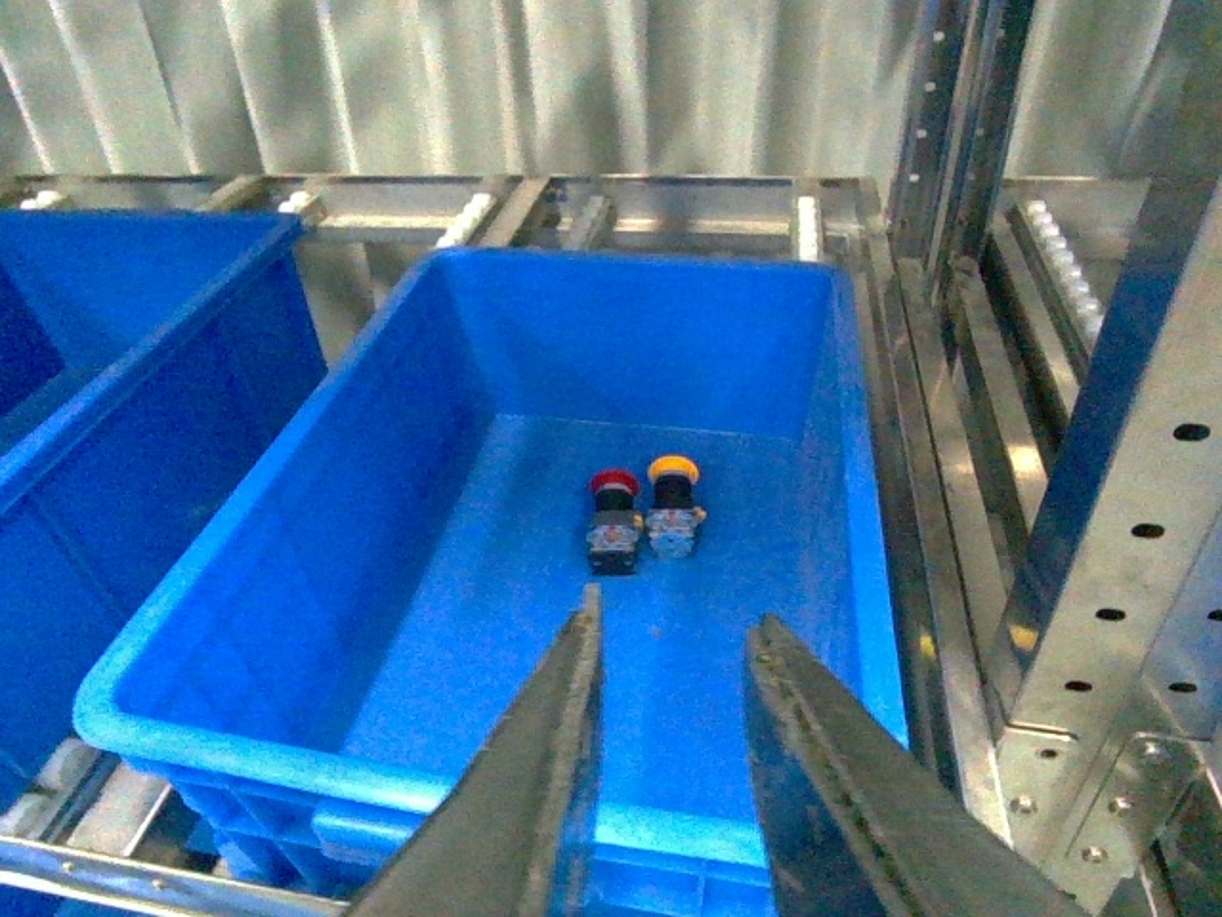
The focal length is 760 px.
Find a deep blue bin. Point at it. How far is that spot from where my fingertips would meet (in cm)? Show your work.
Where the fingertips would meet: pixel (671, 638), depth: about 10.0 cm
Deep blue bin: pixel (316, 673), depth: about 46.0 cm
Forward = object depth - fingertip depth = 46.0 - 10.0 = 36.0 cm
Right of the fingertips: about -18.7 cm
Down from the fingertips: about 10.2 cm
Total distance = sqrt(forward^2 + right^2 + down^2) = sqrt(36.0^2 + (-18.7)^2 + 10.2^2) = 41.8 cm
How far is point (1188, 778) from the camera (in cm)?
39.1
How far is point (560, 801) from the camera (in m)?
0.067
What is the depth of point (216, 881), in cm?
37.3
